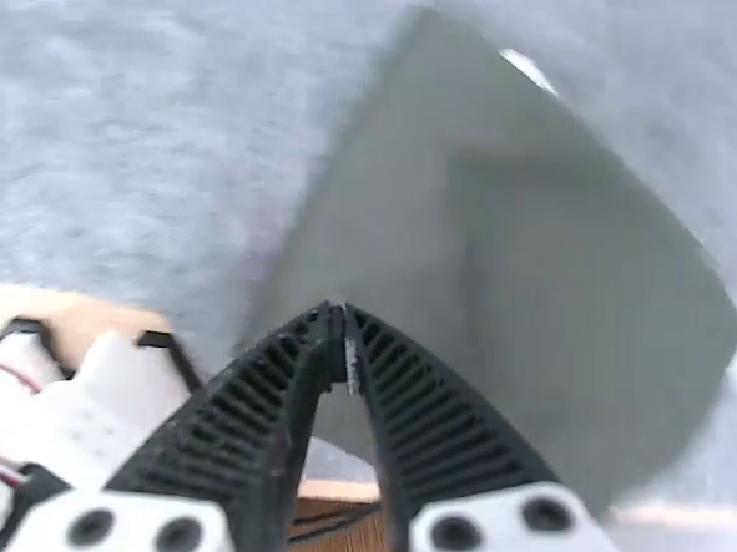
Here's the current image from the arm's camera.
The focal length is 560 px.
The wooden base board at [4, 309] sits ten inches from the camera.
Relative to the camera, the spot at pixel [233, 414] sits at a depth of four inches.
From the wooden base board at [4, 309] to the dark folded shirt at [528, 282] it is nine inches.
